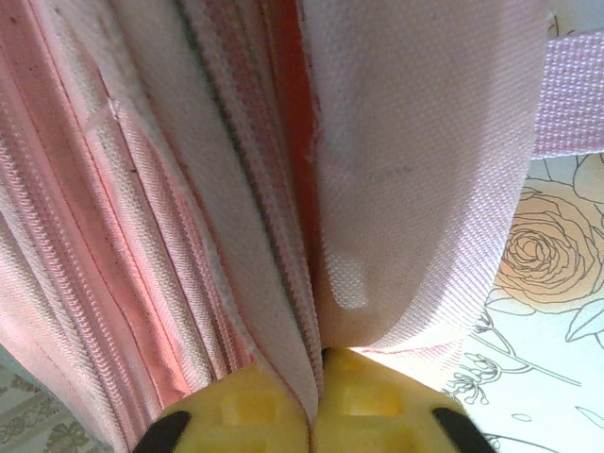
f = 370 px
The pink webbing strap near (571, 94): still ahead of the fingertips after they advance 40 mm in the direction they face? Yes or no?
No.
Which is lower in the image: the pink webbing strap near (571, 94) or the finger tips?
The finger tips.
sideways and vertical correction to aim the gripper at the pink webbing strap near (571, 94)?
64 mm right / 63 mm up.
